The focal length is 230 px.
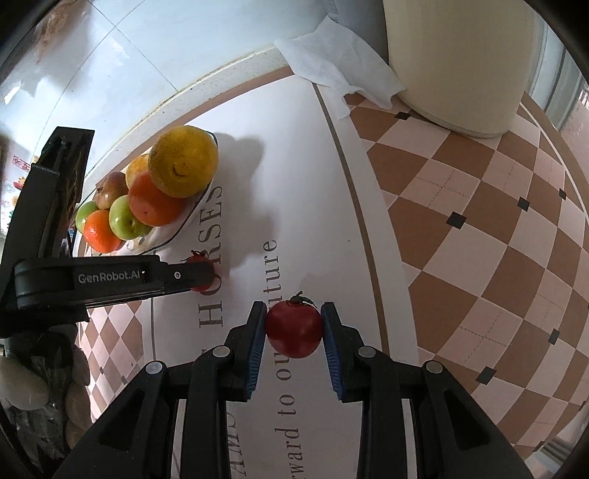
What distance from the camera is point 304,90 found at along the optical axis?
0.781 feet

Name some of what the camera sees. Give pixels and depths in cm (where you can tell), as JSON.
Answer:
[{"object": "white paper towel", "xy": [338, 69], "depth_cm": 19.8}, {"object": "tablecloth", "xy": [459, 221], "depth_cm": 13.9}, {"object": "tiled wall", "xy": [110, 54]}, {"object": "cream cylindrical container", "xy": [459, 62]}]

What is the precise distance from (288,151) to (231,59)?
22.8cm

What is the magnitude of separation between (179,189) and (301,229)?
0.341ft

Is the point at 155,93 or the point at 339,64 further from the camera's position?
the point at 155,93

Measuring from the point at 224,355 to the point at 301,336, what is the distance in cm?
4.2

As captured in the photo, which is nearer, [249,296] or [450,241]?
[450,241]

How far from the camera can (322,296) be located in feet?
0.52

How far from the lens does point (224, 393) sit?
0.07 metres

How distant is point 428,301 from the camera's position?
0.13 metres

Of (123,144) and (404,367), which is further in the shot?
(123,144)

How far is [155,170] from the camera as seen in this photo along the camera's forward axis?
0.14 m

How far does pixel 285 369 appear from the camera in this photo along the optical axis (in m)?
0.15

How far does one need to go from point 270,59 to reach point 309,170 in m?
0.23

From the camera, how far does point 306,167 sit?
0.20m

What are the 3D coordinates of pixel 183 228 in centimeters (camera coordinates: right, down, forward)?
(-11.6, -2.2, 22.0)

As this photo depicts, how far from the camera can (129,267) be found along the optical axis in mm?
87

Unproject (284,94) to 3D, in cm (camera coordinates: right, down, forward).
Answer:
(-1.1, -20.3, 24.7)
